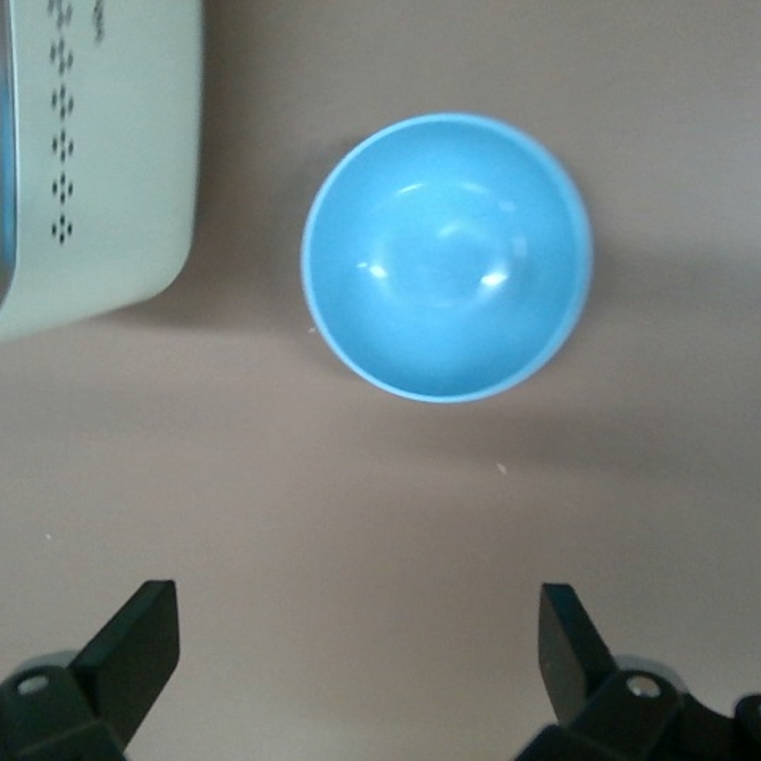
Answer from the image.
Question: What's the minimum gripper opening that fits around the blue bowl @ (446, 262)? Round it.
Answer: about 0.14 metres

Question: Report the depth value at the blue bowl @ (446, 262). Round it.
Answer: about 0.33 metres

